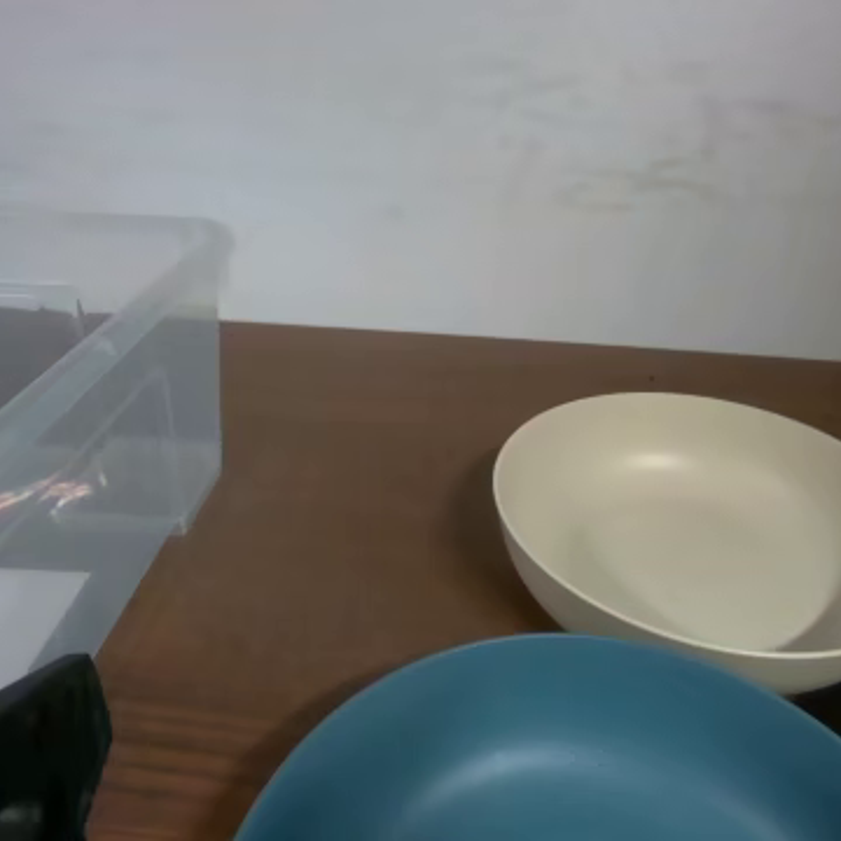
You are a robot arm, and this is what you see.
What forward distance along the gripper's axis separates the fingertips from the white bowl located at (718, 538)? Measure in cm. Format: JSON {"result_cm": 26.8}
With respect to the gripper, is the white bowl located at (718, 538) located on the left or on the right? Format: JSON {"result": "right"}
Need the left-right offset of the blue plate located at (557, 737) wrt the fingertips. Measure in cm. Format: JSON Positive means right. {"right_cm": 3.0}
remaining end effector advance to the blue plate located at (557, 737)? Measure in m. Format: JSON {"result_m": 0.126}
